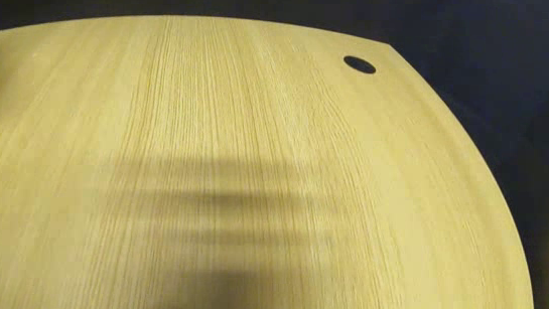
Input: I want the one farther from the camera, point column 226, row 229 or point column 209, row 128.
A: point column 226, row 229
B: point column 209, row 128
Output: B
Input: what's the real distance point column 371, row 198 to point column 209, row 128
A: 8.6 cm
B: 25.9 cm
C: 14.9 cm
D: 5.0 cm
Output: C
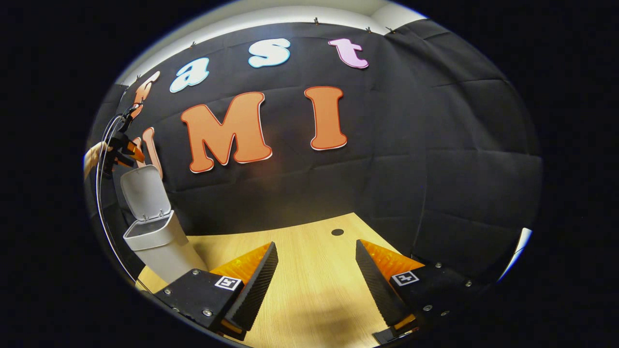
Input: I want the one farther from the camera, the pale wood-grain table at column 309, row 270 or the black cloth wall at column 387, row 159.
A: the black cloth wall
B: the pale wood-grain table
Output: A
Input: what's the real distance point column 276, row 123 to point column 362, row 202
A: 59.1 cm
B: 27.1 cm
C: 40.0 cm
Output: A
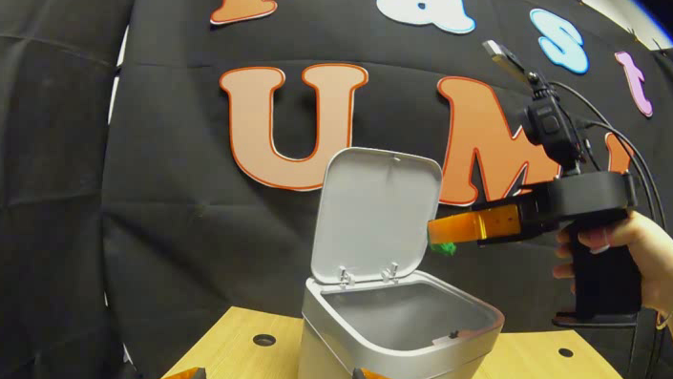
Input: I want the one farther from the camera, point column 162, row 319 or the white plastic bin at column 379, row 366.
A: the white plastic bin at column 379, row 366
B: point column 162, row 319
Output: B
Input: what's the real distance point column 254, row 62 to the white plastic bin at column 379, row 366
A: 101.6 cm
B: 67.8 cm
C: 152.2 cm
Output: B
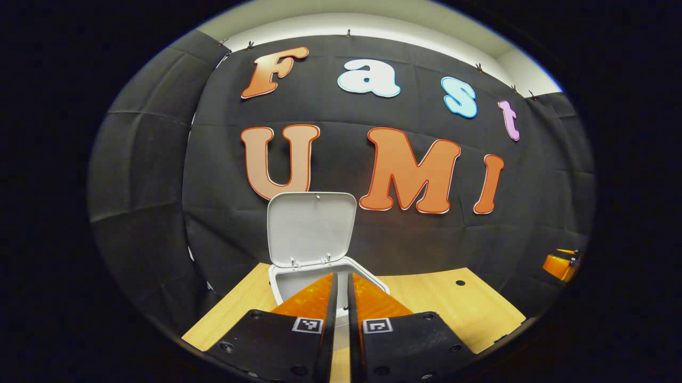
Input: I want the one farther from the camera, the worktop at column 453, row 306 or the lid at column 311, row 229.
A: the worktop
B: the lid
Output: A
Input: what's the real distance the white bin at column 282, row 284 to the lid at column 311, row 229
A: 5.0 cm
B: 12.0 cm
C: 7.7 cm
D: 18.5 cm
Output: D
